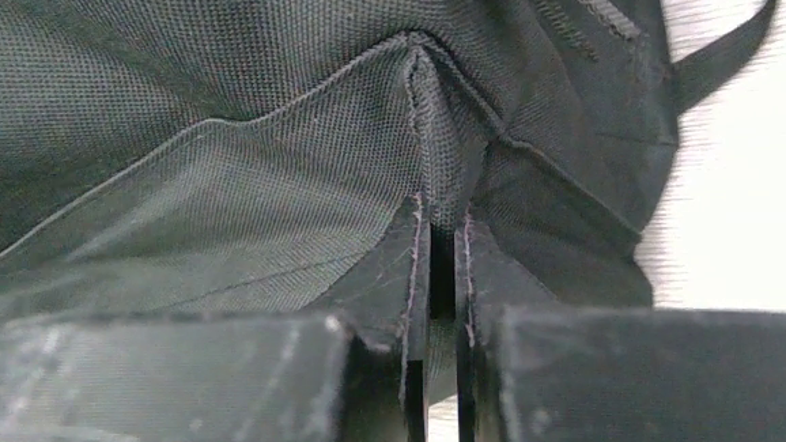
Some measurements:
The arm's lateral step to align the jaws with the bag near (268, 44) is 36 mm left.
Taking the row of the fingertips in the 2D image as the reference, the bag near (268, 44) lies above it.
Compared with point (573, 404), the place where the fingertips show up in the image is higher.
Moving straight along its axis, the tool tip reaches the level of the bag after 12 mm.
